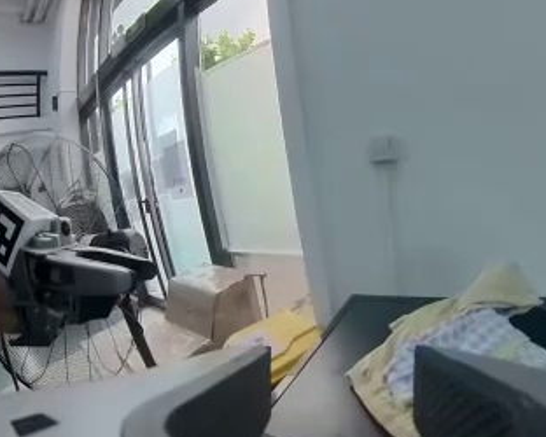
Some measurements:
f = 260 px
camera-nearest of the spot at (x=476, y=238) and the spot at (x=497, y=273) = spot at (x=497, y=273)
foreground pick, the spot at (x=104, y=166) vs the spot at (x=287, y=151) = spot at (x=287, y=151)
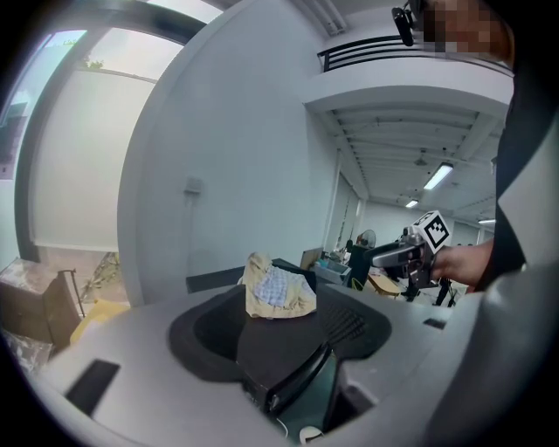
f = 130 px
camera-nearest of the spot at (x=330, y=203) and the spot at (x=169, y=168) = spot at (x=169, y=168)
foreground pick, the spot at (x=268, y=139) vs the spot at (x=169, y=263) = spot at (x=169, y=263)
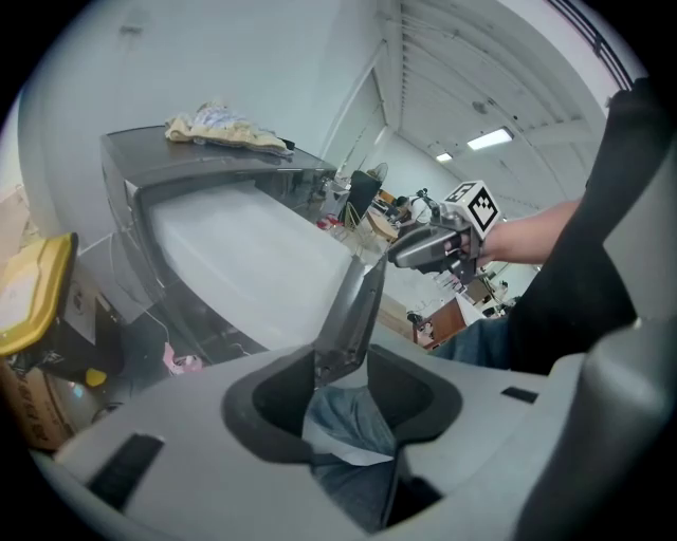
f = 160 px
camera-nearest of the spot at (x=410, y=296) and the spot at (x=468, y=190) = spot at (x=468, y=190)
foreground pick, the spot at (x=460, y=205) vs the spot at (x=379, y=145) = spot at (x=460, y=205)
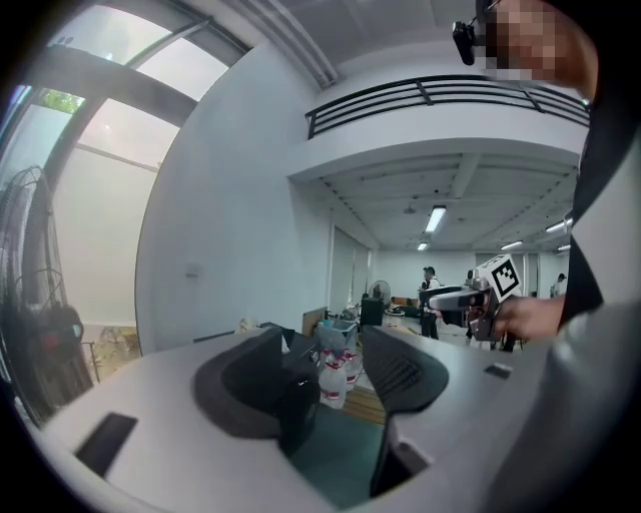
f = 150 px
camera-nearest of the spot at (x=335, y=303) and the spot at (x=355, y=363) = spot at (x=355, y=363)
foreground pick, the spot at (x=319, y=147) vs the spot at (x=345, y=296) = spot at (x=319, y=147)
